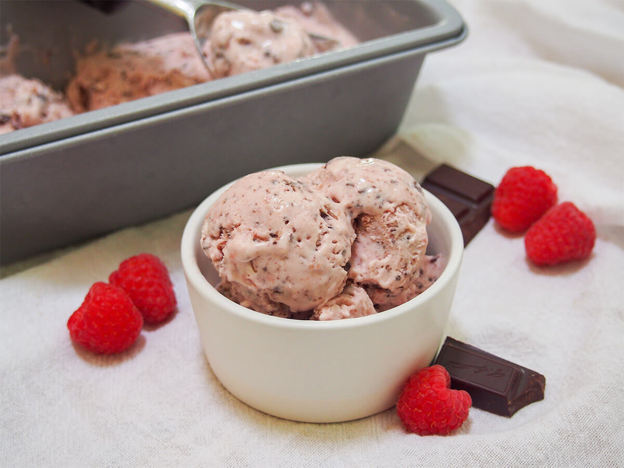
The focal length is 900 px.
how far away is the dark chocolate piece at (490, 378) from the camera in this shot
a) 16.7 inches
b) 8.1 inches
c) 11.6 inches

c) 11.6 inches

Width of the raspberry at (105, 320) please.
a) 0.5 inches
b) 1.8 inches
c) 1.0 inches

c) 1.0 inches

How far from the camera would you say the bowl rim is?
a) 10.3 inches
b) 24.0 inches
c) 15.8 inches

a) 10.3 inches

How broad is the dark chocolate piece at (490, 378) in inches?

0.7 inches

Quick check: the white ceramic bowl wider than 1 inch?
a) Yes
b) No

a) Yes

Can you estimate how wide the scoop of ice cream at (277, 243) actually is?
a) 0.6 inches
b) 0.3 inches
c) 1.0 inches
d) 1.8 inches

d) 1.8 inches

